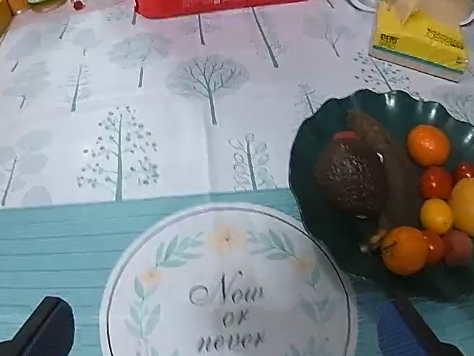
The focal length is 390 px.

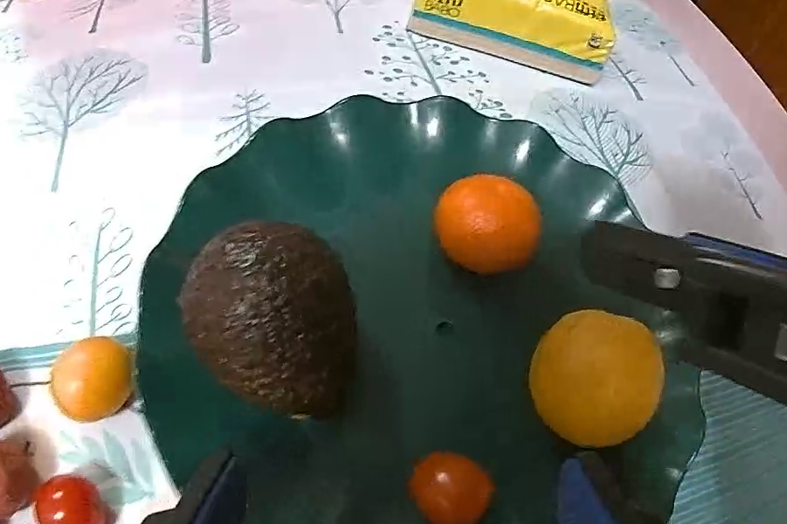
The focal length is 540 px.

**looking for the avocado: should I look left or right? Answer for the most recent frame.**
left

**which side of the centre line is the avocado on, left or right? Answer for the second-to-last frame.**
right

